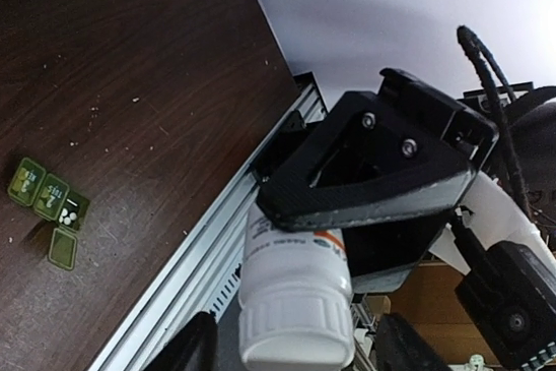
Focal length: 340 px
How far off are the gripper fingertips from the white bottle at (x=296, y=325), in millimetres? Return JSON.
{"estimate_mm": 27}

